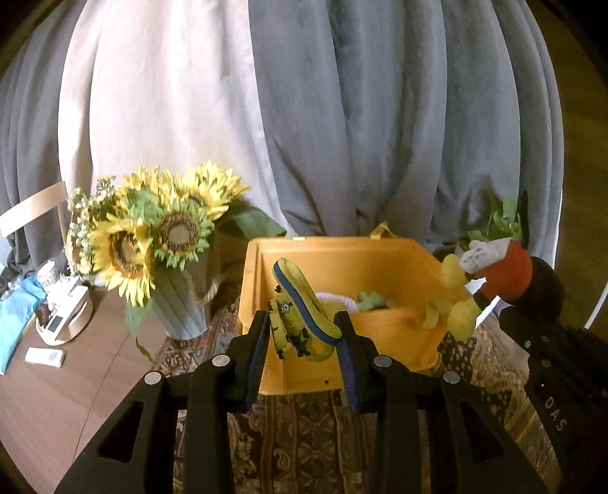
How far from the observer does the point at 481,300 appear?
0.122 meters

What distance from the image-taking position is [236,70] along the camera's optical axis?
31.1 centimetres

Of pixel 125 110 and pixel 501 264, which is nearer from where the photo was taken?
pixel 501 264

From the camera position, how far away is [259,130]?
15.88 inches

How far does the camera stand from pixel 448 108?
33.9 centimetres

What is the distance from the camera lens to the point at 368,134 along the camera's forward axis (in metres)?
0.346

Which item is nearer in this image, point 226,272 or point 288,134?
point 288,134

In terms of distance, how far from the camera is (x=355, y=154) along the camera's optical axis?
1.207ft

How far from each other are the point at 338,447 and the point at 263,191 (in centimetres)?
42.2

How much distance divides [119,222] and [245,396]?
21.0cm

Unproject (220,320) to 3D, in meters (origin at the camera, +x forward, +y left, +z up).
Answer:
(0.390, 0.144, -0.112)

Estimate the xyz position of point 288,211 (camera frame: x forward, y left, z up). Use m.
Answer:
(0.503, 0.027, 0.102)

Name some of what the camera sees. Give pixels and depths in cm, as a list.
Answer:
- orange bin (379, 258): 39.5 cm
- yellow slipper (304, 312): 10.4 cm

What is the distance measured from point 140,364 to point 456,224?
0.696 metres

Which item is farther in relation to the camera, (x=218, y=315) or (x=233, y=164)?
(x=218, y=315)

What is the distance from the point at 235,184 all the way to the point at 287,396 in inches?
11.67

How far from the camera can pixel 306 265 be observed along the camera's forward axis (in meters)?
0.382

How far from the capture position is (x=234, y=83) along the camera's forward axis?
1.030ft
